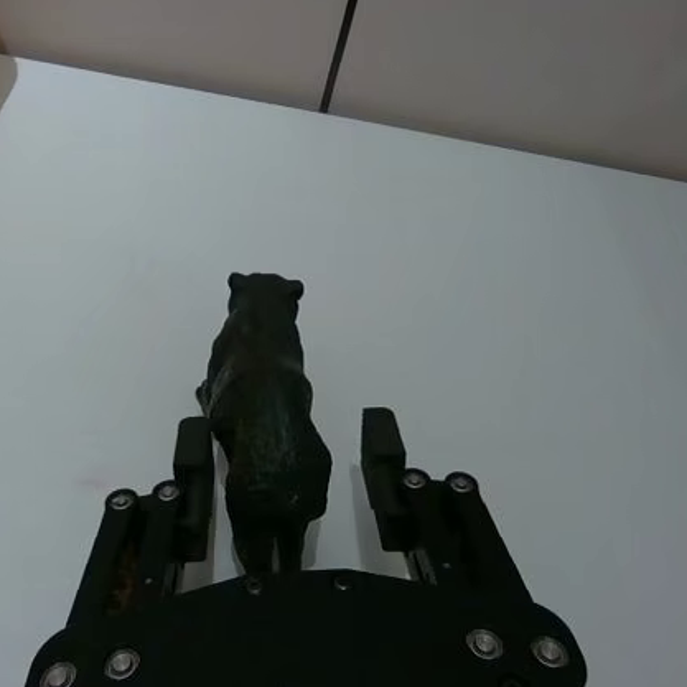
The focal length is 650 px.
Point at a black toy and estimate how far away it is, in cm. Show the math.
Pixel: (266, 383)
Opposite edges: (209, 431), (311, 415)
Apparent size = √((311 − 209)² + (431 − 415)²) = 103 px
Real size ≈ 2.6 cm
Distance = focal length × real size ÷ apparent size = 650 × 2.6 ÷ 103 = 16.4 cm
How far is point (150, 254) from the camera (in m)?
0.247
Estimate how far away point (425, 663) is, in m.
0.099
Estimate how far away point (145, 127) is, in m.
0.294
